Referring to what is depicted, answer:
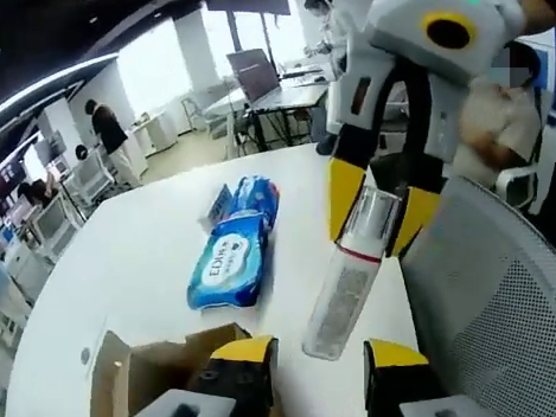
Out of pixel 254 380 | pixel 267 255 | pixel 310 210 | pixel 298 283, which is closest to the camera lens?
pixel 254 380

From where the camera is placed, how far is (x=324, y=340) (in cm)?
14.5

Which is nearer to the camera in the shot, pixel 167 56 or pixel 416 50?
pixel 416 50

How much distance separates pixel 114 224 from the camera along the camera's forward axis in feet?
2.46

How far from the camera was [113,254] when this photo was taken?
0.60 meters

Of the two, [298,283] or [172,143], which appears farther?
[172,143]

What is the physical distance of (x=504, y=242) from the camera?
0.17 m

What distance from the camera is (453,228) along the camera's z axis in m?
0.24

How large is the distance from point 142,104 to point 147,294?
4.84 meters

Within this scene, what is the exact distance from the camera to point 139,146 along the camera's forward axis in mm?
3514

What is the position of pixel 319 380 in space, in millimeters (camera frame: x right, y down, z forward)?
(40, 197, 234)

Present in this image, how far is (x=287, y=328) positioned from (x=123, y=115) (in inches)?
201.49

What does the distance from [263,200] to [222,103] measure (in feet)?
6.25

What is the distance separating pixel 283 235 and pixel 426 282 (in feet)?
0.85

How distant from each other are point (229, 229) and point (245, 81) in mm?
674

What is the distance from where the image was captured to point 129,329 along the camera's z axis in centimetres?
36.9

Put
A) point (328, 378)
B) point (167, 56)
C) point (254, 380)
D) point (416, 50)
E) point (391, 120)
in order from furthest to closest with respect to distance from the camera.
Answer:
point (167, 56)
point (391, 120)
point (328, 378)
point (416, 50)
point (254, 380)

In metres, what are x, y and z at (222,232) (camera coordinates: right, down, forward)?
(-0.103, 0.043, 0.449)

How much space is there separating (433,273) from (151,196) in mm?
865

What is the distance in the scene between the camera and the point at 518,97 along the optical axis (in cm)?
55.2

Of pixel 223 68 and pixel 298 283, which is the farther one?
pixel 223 68

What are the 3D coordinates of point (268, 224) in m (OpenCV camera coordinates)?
(-0.018, 0.030, 0.472)

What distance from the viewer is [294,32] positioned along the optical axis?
3.21m
